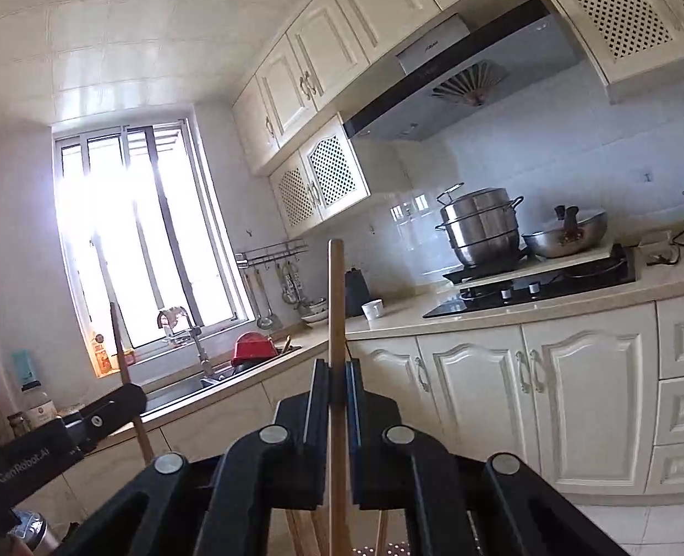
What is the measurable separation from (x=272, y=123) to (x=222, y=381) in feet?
4.464

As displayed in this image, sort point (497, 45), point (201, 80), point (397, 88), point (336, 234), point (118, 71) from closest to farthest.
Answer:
1. point (497, 45)
2. point (397, 88)
3. point (118, 71)
4. point (201, 80)
5. point (336, 234)

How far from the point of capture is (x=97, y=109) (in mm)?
1400

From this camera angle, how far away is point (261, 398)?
3.949 ft

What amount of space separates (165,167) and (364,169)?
1234 mm

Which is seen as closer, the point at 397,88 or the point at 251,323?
the point at 397,88

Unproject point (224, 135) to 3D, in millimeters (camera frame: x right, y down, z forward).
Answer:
(-748, -920, 1955)

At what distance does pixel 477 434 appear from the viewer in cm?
107.7

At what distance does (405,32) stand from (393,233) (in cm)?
111.1

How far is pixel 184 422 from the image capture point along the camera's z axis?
39.72 inches

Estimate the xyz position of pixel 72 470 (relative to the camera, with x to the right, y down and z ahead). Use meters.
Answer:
(-0.893, 0.637, 0.719)

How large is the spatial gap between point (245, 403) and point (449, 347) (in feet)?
2.487

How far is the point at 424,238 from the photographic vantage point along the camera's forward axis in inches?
68.36

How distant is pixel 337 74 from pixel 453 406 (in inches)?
56.00

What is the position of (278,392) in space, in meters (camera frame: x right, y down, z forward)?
(-0.247, 0.445, 1.251)

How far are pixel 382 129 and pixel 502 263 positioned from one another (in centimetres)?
69.9

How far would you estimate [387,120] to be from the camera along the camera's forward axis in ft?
3.902

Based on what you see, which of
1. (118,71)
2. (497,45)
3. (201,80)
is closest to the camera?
(497,45)

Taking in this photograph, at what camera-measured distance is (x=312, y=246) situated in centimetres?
217.1

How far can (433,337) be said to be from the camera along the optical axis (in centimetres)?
112.6

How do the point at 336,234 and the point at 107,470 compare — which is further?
the point at 336,234

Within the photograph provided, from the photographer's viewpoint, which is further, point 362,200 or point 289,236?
point 289,236

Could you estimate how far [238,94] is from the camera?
192.4cm
